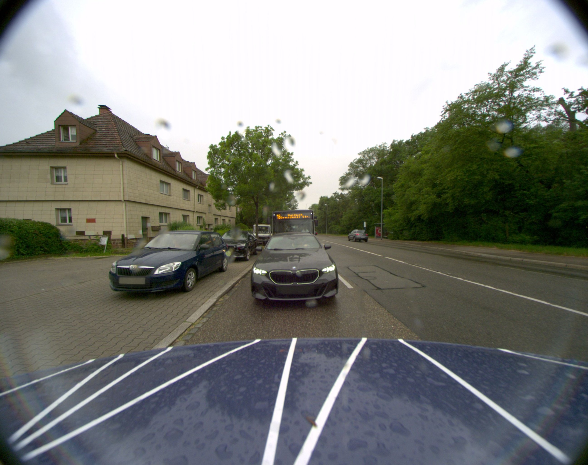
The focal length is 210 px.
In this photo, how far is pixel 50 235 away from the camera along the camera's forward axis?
1153 cm

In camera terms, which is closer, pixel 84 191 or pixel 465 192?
pixel 84 191

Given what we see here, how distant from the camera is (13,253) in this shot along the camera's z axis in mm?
9933

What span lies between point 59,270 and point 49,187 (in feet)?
30.3

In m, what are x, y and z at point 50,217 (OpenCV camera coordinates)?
(-15.86, -1.14, 13.38)

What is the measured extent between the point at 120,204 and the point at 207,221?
1330 centimetres

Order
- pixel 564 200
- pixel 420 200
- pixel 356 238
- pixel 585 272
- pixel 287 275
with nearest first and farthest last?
pixel 287 275 → pixel 585 272 → pixel 564 200 → pixel 420 200 → pixel 356 238

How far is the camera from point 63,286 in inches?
230

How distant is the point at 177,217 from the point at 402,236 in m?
29.9

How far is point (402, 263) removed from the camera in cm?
991

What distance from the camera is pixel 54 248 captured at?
1165 cm

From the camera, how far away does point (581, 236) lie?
1199 centimetres

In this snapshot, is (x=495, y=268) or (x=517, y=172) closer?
(x=495, y=268)

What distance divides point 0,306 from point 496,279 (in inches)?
512

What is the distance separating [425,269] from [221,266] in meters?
7.99

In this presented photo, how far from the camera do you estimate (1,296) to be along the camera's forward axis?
199 inches

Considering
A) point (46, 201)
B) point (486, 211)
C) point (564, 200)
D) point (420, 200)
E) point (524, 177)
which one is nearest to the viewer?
point (564, 200)

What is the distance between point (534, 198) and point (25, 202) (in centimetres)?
3301

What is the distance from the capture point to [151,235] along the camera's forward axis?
15971mm

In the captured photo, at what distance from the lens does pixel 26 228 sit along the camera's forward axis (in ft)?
34.8

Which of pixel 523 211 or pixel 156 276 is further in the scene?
pixel 523 211

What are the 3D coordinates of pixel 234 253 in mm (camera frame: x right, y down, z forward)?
(-2731, 833, 9357)

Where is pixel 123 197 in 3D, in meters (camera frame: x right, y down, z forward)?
(-11.06, -2.39, 13.33)
